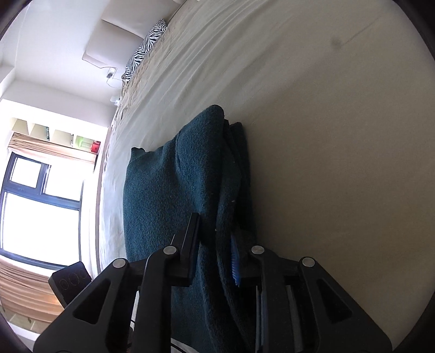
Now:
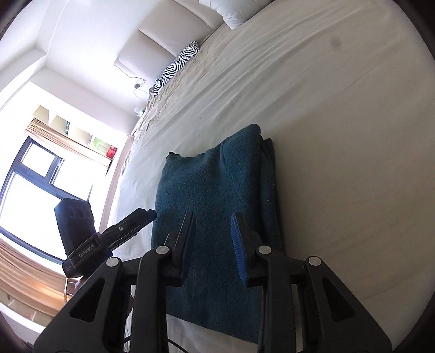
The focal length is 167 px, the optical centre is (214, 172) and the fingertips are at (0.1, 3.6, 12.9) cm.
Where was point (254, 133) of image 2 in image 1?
[212, 119]
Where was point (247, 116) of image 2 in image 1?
[211, 94]
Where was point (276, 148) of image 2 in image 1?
[248, 134]
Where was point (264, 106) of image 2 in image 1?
[230, 78]
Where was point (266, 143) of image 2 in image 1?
[233, 129]
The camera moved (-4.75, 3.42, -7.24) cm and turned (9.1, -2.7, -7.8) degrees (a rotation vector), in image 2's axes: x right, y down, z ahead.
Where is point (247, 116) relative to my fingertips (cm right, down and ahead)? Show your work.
In image 1: (211, 94)
Lens distortion: too large to triangulate
Estimated depth: about 32.7 cm
Right of the camera: about 7.0 cm
Down from the camera: about -11.5 cm
Offset = (right, down, depth) - fingertips = (7.0, -11.5, 32.7) - (0.1, 3.6, 12.9) = (6.9, -15.1, 19.8) cm
Is that point where the fingertips would close? no
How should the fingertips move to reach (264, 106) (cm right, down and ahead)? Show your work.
In image 1: (230, 78)
Lens distortion: too large to triangulate
Estimated depth: about 30.5 cm
Right of the camera: about 10.0 cm
Down from the camera: about -13.3 cm
Offset = (right, down, depth) - fingertips = (10.0, -13.3, 30.5) - (0.1, 3.6, 12.9) = (9.9, -16.9, 17.6) cm
Is that point where the fingertips would close? no
